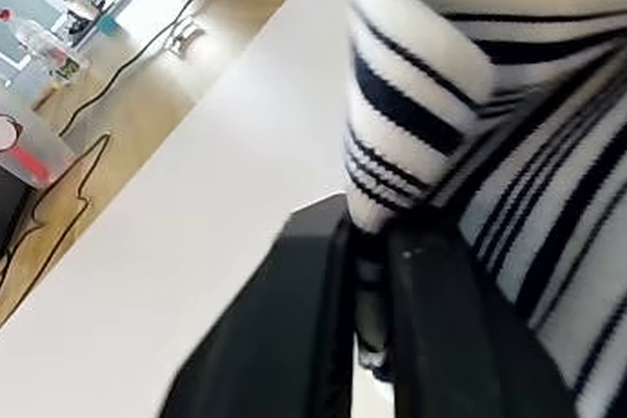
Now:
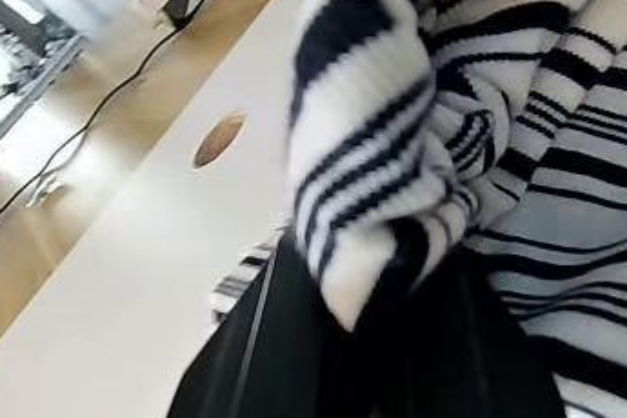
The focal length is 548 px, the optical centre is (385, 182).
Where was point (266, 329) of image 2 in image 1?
on the gripper
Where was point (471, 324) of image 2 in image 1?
on the gripper
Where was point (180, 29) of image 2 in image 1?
out of view
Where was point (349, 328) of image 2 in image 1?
moved
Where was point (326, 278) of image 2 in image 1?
moved
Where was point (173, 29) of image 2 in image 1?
out of view
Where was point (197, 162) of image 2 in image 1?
out of view
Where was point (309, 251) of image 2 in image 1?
moved
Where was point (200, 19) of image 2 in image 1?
out of view
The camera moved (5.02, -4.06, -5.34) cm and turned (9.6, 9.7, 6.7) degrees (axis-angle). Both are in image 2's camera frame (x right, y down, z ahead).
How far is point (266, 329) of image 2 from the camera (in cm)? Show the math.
Match in image 1: it moves with the camera, so can't triangulate
Estimated depth ≈ 6.1 cm
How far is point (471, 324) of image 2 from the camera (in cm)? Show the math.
Match in image 1: it moves with the camera, so can't triangulate
Estimated depth ≈ 6.3 cm
